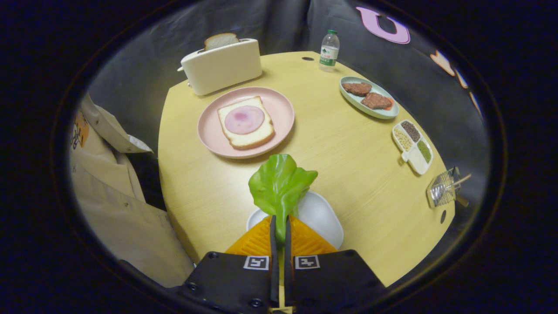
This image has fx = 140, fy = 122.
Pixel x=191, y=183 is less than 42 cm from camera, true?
yes

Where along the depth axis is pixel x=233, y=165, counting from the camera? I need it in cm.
about 25.6 cm

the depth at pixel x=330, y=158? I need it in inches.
about 10.6 in

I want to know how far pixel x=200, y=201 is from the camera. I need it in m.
about 0.223 m

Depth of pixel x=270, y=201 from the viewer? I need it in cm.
about 14.4 cm

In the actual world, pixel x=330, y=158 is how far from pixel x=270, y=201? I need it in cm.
about 17.3 cm

